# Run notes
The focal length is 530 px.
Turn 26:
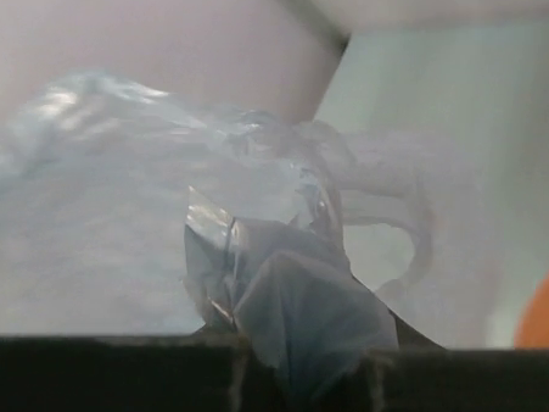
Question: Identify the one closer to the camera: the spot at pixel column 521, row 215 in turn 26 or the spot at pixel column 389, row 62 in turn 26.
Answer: The spot at pixel column 521, row 215 in turn 26.

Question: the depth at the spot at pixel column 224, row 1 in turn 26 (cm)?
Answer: Roughly 85.7 cm.

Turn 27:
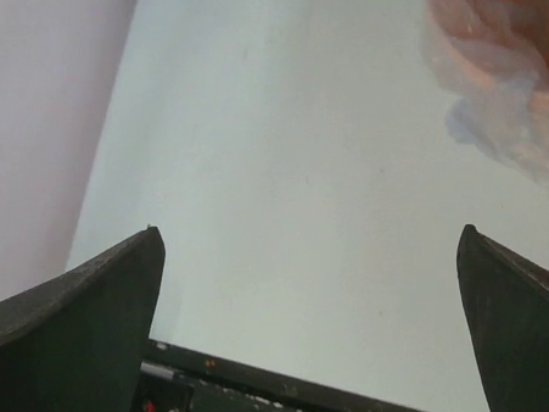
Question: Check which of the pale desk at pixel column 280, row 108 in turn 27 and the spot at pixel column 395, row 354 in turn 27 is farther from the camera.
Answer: The pale desk at pixel column 280, row 108 in turn 27.

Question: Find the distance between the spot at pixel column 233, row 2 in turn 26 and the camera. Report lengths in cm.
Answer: Roughly 86.6 cm.

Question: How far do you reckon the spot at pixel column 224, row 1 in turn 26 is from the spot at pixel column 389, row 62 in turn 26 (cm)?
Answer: Roughly 29.0 cm.

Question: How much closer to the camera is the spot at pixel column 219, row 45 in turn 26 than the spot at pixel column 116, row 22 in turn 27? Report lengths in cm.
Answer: 19.0 cm.

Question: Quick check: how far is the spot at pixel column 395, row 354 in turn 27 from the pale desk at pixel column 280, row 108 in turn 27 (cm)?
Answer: Roughly 36.0 cm.

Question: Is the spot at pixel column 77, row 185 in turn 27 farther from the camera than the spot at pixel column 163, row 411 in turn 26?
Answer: Yes.

